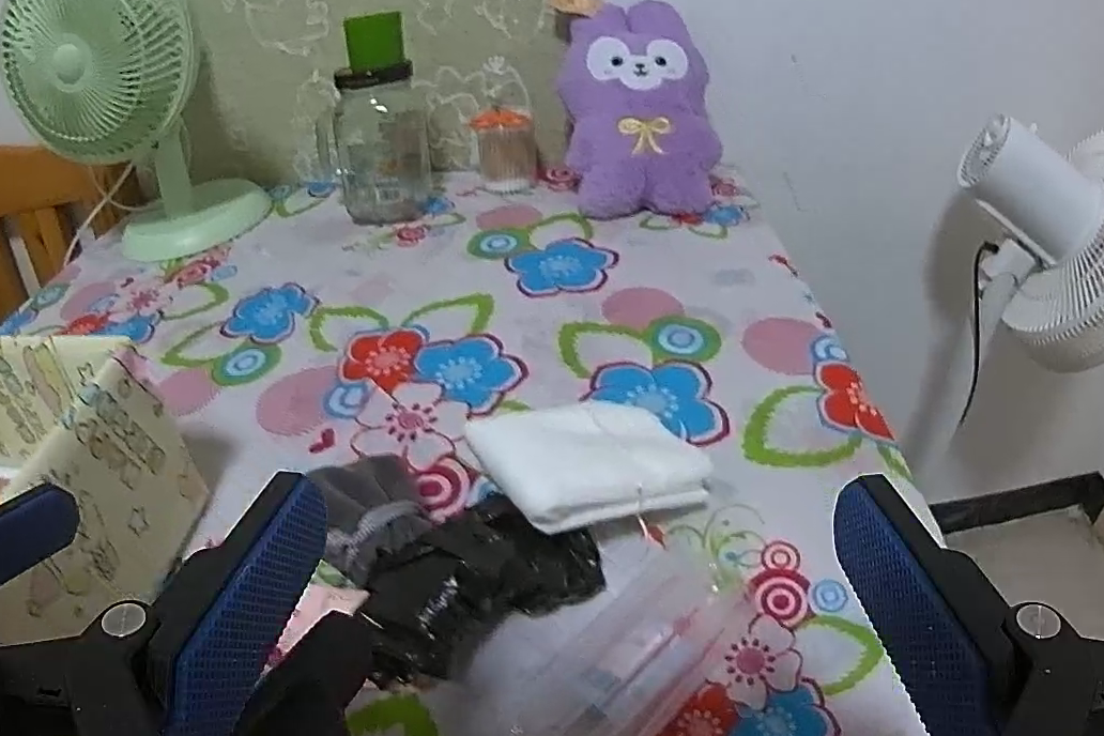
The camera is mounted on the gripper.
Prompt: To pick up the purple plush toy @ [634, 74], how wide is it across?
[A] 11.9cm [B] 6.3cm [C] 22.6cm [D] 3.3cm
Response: [A]

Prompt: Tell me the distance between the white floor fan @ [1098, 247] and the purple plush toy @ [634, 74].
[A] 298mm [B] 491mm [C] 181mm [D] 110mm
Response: [B]

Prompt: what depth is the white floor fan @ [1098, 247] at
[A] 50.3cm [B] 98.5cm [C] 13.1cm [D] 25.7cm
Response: [A]

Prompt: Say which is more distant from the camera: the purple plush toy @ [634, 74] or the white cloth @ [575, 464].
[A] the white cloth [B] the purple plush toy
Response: [B]

